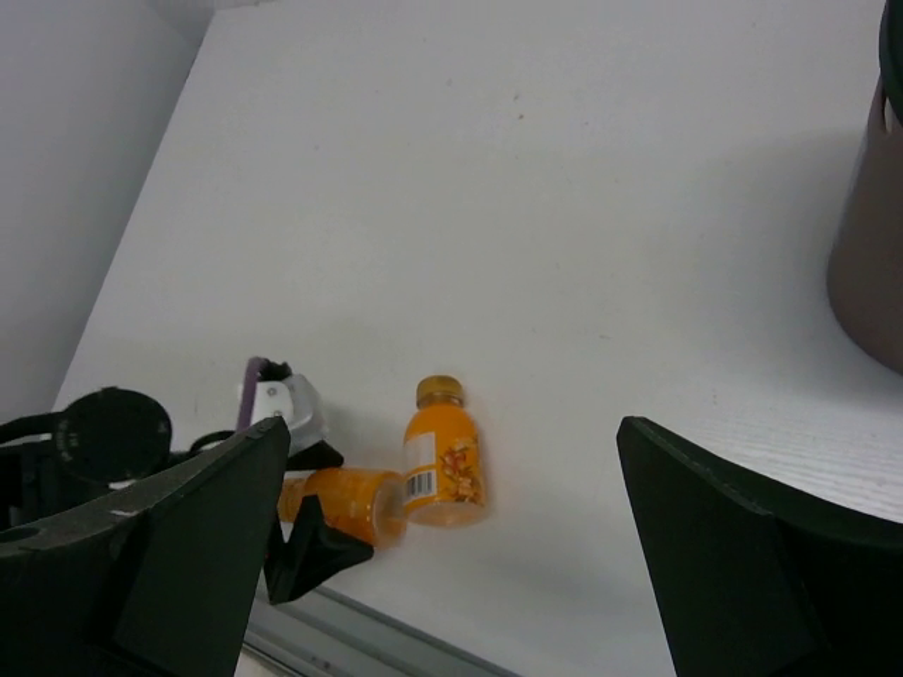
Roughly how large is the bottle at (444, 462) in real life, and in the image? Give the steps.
Physical span ~ 12.2 cm
Edges: (443, 375), (446, 526)
Apparent span = sqrt((446 - 443)**2 + (526 - 375)**2) = 151 px
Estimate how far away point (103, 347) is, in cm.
72.3
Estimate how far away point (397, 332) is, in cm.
54.4
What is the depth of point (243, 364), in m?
0.61
